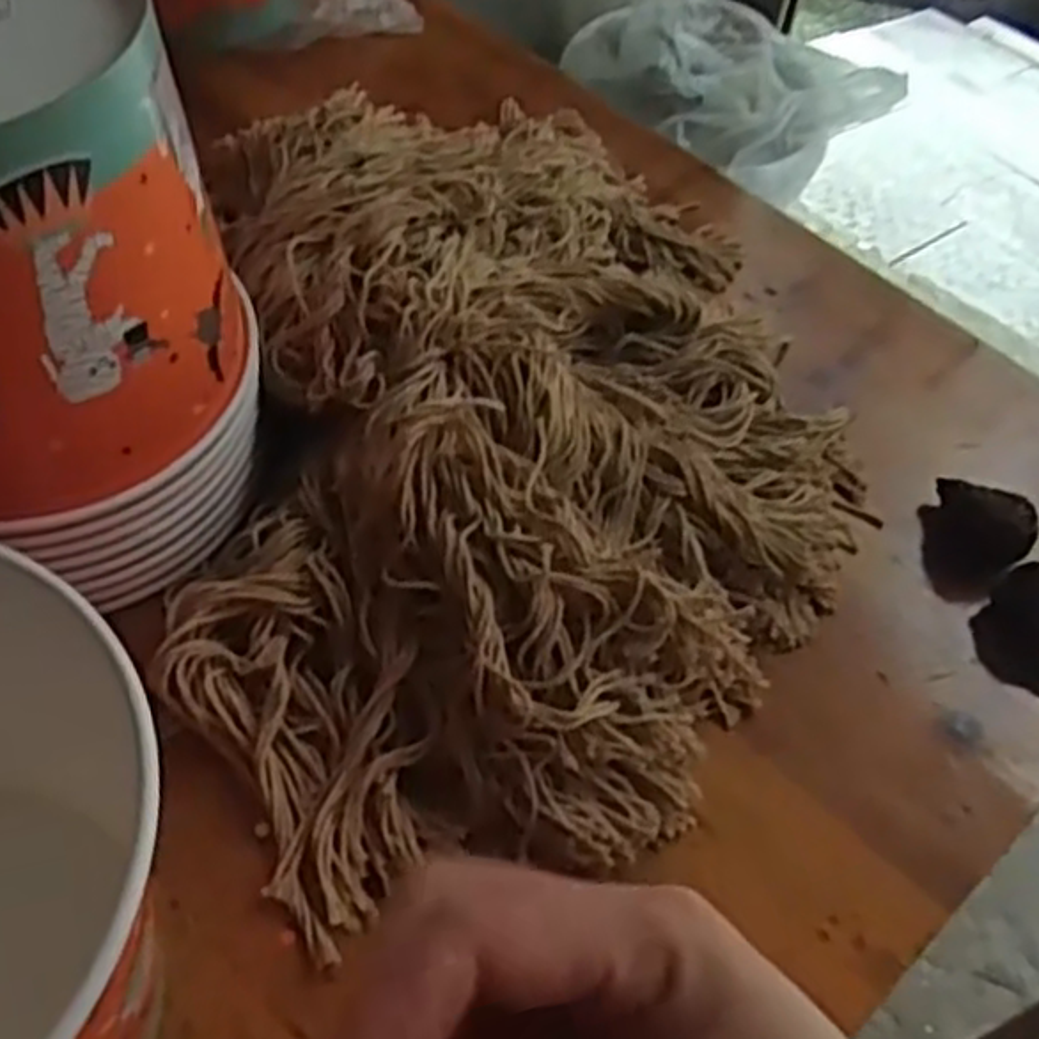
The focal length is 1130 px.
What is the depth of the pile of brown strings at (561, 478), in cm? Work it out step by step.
Edge pixels: (334, 95), (334, 962)
Actual size ≈ 34.3 cm
Size in pixels = 962 - 95 = 867 px
Distance from the camera = focal length · actual size / size in pixels = 1130 · 34.3 / 867 = 44.7 cm
